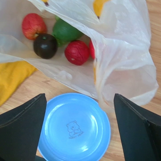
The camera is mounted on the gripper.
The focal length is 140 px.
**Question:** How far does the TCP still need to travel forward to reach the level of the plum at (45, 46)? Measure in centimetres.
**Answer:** 21.5

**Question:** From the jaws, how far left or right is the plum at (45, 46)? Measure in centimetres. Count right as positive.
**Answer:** -8.7

